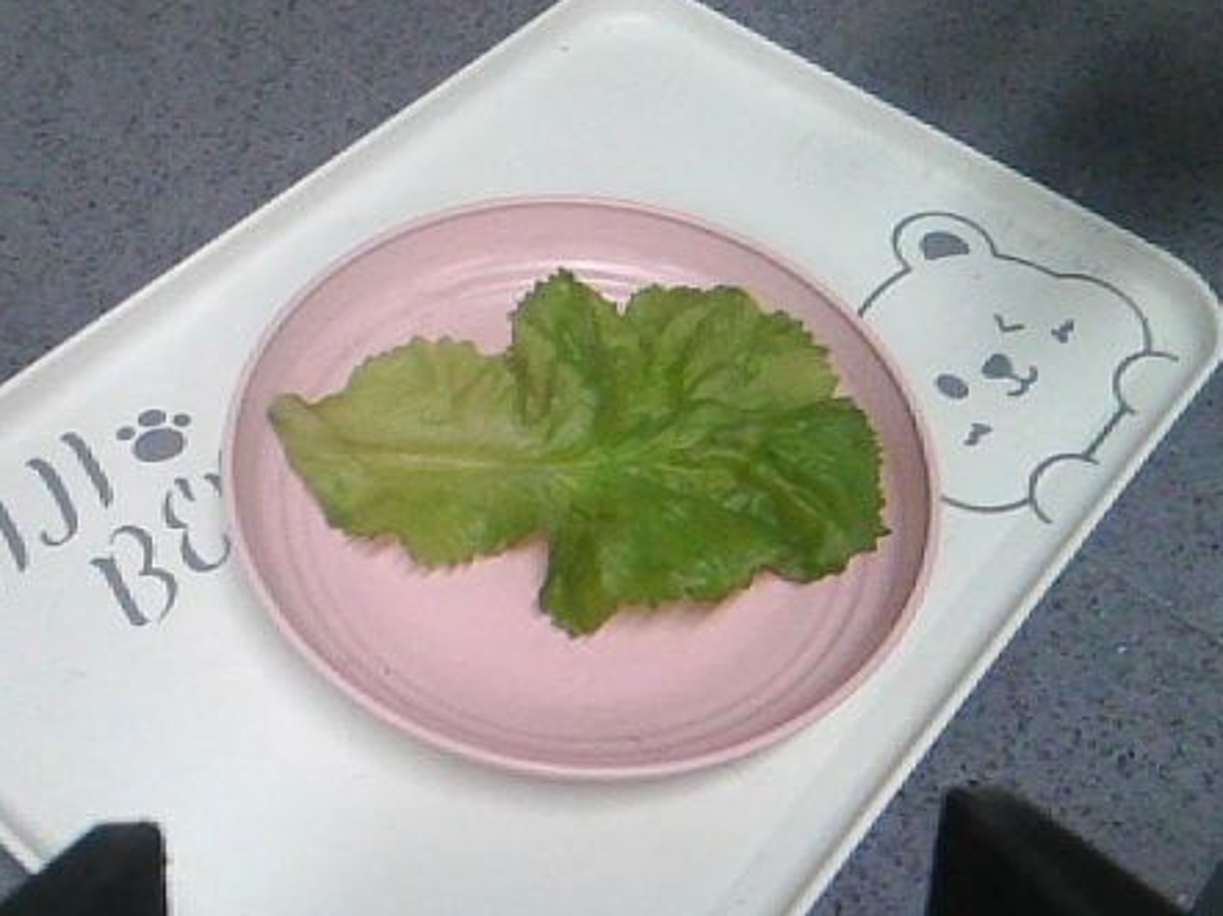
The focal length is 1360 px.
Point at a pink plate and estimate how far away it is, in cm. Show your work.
Pixel: (452, 657)
Opposite edges: (228, 488), (936, 488)
Size in pixels = 936 - 228 = 708 px
Real size ~ 20.4 cm
Distance from the camera = focal length * real size / size in pixels = 1360 * 20.4 / 708 = 39.2 cm
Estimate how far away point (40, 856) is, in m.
0.334
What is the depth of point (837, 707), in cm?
37.1
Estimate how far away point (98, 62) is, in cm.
50.7
